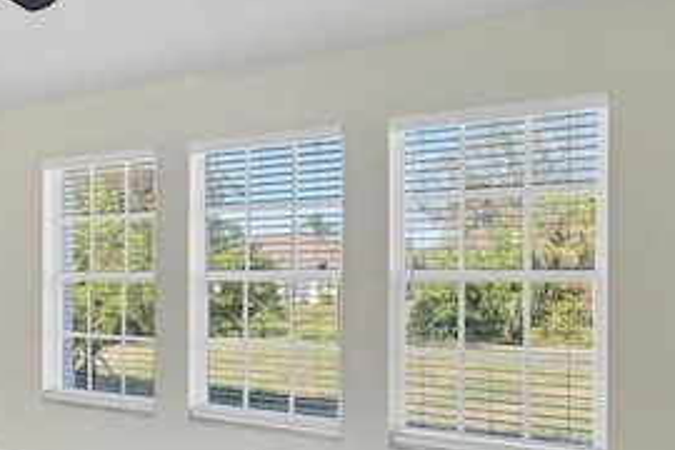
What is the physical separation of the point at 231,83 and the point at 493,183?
1592 millimetres

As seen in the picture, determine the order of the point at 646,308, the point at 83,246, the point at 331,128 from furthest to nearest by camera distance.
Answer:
the point at 83,246
the point at 331,128
the point at 646,308

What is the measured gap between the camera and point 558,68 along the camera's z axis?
3349 millimetres

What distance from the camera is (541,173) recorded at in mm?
3415

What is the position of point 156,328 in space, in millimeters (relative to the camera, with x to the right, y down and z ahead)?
(-1156, 655, 4090)

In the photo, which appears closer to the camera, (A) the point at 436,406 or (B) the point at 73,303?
(A) the point at 436,406

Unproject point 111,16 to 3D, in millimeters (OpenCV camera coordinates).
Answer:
(-1188, -1075, 3452)

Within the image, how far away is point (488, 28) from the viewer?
3.47m

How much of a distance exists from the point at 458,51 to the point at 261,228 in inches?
54.8

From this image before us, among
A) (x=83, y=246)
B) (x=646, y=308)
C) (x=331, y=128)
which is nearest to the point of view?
(x=646, y=308)

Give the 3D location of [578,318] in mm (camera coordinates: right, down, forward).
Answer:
(1074, 447, 3322)

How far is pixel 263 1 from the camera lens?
3.30m

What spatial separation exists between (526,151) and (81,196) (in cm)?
288

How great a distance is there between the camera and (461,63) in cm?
350

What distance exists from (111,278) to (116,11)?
177 cm

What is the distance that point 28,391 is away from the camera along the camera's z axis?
4437 mm

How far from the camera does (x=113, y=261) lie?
14.3 ft

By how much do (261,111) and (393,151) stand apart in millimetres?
823

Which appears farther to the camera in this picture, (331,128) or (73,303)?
(73,303)

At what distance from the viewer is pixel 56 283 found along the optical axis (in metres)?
4.56

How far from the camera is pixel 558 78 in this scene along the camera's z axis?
335cm

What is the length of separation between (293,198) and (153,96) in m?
1.18

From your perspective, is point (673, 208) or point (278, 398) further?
point (278, 398)
